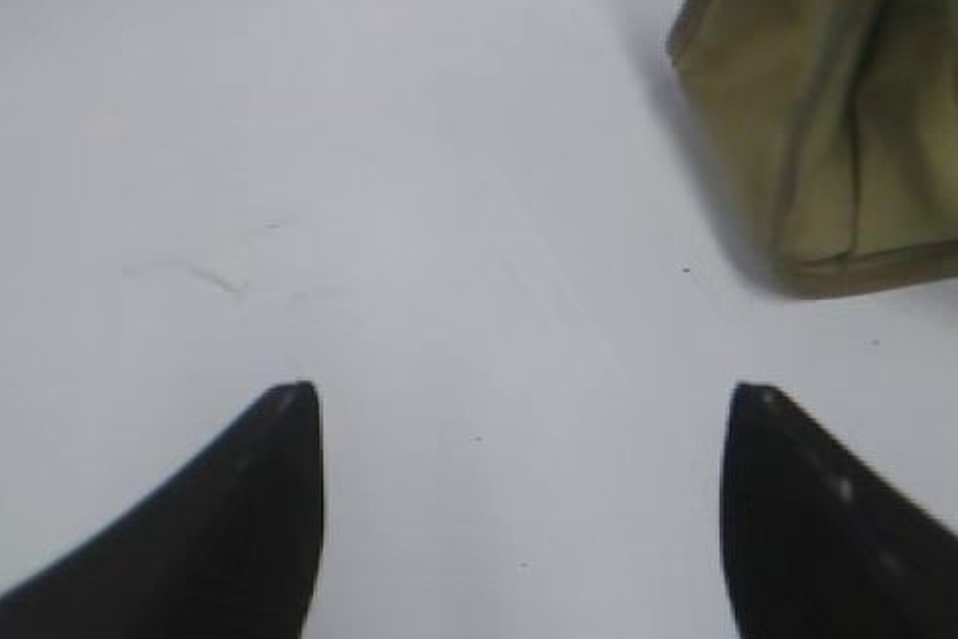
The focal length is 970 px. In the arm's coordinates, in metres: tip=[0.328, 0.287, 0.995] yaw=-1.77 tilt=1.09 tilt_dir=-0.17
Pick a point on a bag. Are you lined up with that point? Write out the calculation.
Bag: pixel (915, 30)
Going straight down, the gripper lands: below the picture
Offset right in the picture ≈ 0.136 m
Offset up in the picture ≈ 0.219 m
Picture right, in the arm's axes = (cos(yaw), sin(yaw)) = (cos(-1.77), sin(-1.77)) = (-0.198, -0.980)
Picture up, in the arm's axes = (-sin(yaw), cos(yaw)) = (0.980, -0.198)
Move = offset right × picture right + offset up × picture up = 0.136 × (-0.198, -0.980) + 0.219 × (0.980, -0.198) = (0.188, -0.177) m
Target = tip + move = (0.328, 0.287) + (0.188, -0.177) = (0.516, 0.110) m
Length of the move = √(0.188² + (-0.177)²) = 0.258 m
Lined up (within 0.02 m)? 0.258 ≥ 0.02, so no
